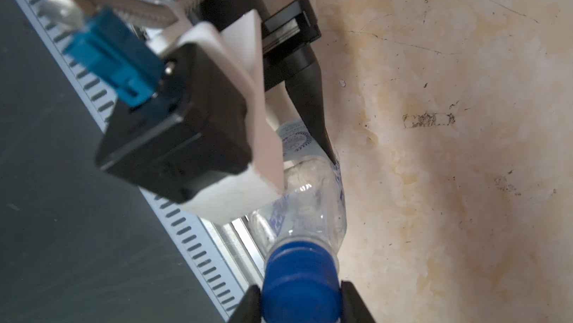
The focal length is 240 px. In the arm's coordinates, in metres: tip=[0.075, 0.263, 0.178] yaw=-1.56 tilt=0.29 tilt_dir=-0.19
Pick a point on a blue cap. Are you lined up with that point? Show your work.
Blue cap: at (300, 294)
Where the gripper would land: (293, 183)
Gap right in the picture ≈ -0.001 m
Gap up in the picture ≈ 0.010 m (measured parallel to the ground, though from here the point appears below the landing spot)
Picture right, in the arm's axes = (cos(yaw), sin(yaw)) = (cos(-1.56), sin(-1.56)) = (0.011, -1.000)
Picture up, in the arm's axes = (-sin(yaw), cos(yaw)) = (1.000, 0.011)
Move = gap right × picture right + gap up × picture up = -0.001 × (0.011, -1.000) + 0.010 × (1.000, 0.011) = (0.010, 0.001) m
Target = tip + move = (0.075, 0.263) + (0.010, 0.001) = (0.085, 0.264) m
Distance to move = √(0.010² + 0.001²) = 0.010 m
Lined up (within 0.02 m)? 0.010 < 0.02, so yes
